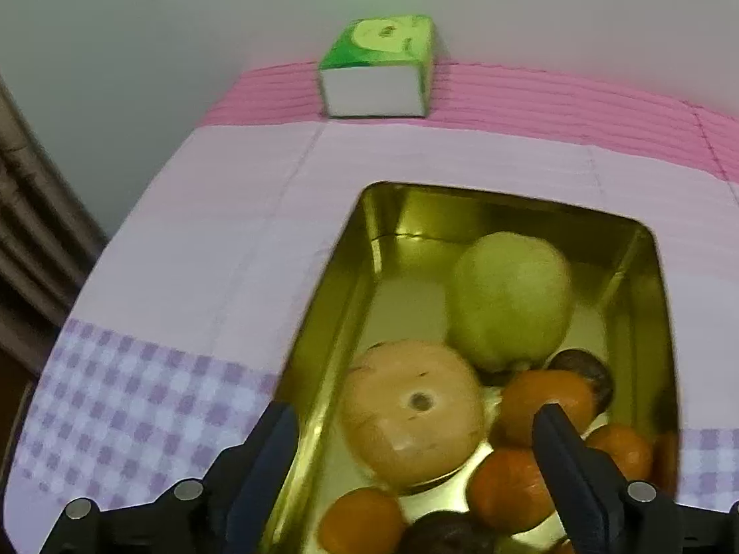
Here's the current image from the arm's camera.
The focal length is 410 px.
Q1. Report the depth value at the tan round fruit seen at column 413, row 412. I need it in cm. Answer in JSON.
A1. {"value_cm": 16}

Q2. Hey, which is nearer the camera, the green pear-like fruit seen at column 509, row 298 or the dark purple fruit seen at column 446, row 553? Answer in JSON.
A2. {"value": "dark purple fruit"}

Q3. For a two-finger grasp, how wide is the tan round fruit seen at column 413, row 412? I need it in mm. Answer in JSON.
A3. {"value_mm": 61}

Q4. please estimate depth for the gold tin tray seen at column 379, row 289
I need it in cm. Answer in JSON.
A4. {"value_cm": 25}

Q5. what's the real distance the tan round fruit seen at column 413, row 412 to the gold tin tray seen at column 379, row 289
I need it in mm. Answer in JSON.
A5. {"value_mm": 102}

